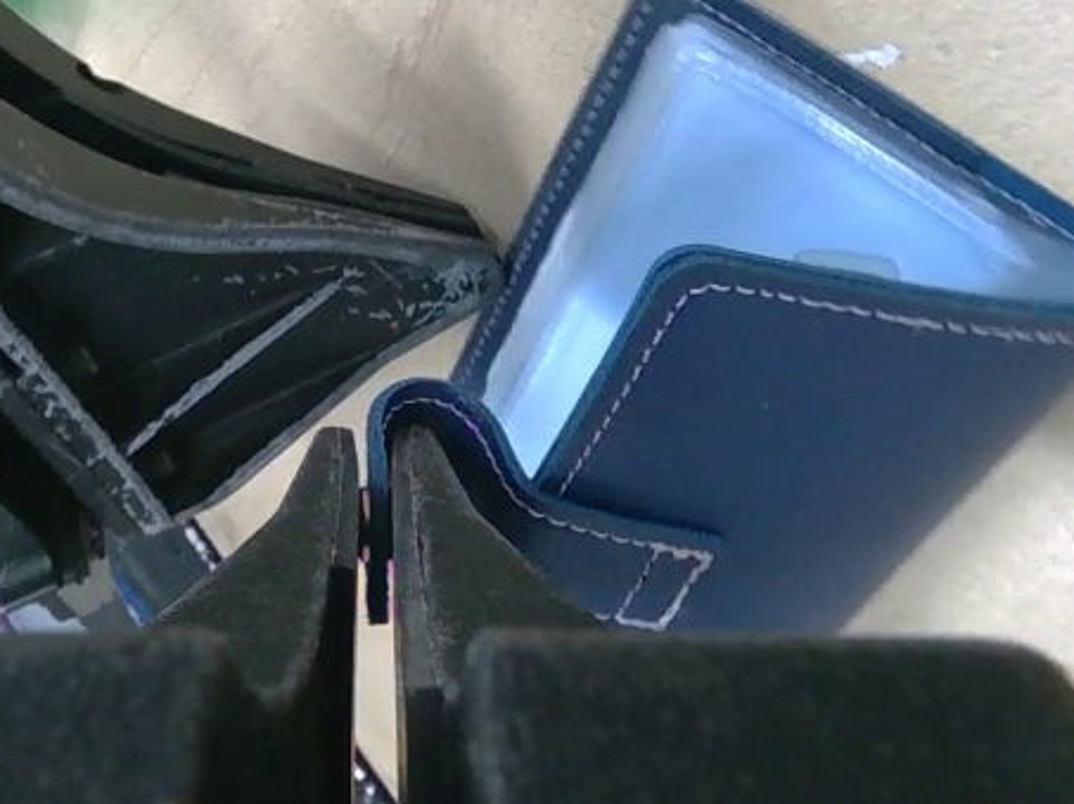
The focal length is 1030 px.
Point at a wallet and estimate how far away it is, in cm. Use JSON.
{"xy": [807, 309], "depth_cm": 11.5}
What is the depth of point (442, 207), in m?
0.201
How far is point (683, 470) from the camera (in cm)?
12.9
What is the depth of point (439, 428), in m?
0.140
